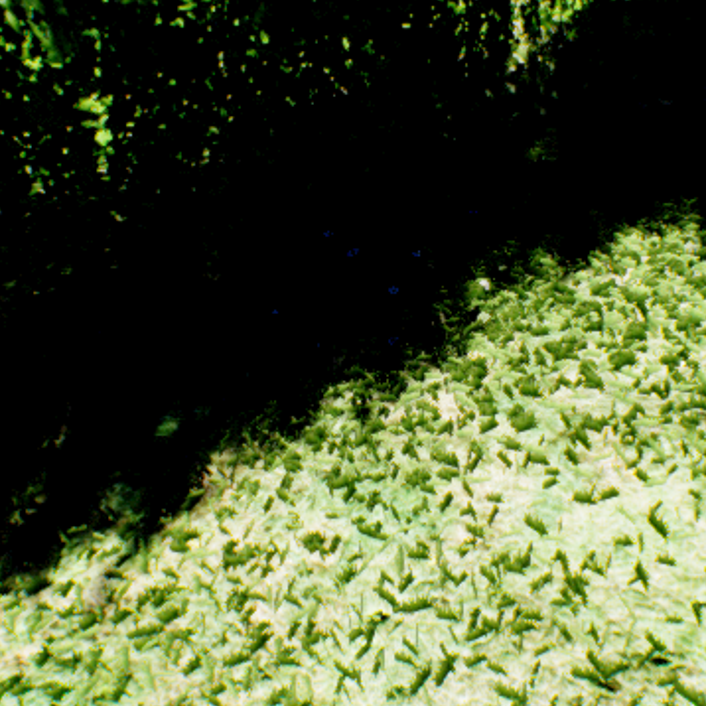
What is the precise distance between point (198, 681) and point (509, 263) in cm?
272

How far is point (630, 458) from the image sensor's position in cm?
291

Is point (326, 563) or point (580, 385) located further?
point (580, 385)

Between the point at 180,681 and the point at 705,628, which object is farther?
the point at 180,681

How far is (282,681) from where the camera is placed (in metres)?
2.56

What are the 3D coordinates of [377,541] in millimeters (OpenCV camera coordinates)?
(121, 799, 2846)

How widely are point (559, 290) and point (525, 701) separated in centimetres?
222

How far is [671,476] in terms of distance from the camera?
111 inches

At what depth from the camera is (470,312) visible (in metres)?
3.61

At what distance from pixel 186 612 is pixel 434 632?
3.40ft

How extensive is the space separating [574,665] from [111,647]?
183cm

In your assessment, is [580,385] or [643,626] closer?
[643,626]

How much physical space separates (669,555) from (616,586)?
0.27m

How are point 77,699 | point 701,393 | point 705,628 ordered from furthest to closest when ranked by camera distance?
point 701,393, point 77,699, point 705,628

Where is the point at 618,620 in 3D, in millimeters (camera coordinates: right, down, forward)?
(1016, 997, 2454)

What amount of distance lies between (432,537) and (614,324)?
5.40ft

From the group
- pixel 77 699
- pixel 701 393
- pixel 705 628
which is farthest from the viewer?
pixel 701 393

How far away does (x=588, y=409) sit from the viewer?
313 centimetres

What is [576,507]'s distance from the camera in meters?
2.78

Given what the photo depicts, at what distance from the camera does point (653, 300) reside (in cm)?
353

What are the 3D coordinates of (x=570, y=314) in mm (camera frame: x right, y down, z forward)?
(1257, -233, 3528)

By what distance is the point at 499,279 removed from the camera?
3.87 m

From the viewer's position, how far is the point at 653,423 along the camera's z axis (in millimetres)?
2975
